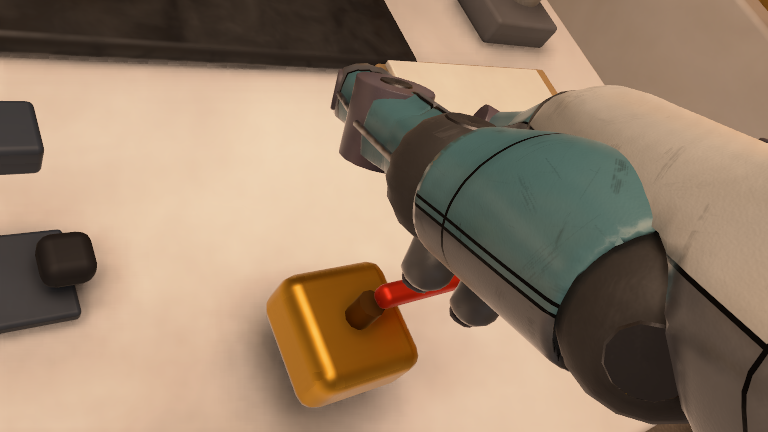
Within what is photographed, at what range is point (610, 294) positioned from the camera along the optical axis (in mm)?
91

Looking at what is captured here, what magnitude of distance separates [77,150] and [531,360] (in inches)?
15.64

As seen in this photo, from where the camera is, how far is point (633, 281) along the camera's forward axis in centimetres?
9.0

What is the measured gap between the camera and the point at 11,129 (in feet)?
0.84

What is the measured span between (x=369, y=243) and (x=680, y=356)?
44.6 centimetres

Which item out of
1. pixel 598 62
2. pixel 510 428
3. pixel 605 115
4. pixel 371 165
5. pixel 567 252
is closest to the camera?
pixel 567 252

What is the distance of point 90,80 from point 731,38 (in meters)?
1.83

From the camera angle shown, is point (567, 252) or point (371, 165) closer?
point (567, 252)

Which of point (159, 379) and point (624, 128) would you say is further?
point (159, 379)

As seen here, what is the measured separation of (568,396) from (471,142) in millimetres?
473

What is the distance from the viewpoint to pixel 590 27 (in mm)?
2129

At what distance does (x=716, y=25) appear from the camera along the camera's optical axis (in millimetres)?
1813

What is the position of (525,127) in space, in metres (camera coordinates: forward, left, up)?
(0.167, -0.038, 0.024)

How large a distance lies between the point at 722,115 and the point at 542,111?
6.370ft

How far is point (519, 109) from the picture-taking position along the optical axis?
715mm

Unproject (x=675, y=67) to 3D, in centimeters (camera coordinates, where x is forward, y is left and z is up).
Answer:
(191.8, -89.2, 45.4)

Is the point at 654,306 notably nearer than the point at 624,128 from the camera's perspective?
Yes

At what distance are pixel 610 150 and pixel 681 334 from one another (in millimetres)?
39

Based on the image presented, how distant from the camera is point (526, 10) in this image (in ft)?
2.71

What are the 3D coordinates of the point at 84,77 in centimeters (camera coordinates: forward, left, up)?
(47.3, 22.6, 10.5)

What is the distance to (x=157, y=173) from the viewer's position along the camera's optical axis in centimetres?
46.0

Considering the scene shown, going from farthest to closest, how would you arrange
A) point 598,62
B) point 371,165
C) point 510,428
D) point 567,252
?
point 598,62
point 510,428
point 371,165
point 567,252

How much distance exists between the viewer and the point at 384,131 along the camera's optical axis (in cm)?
15.9
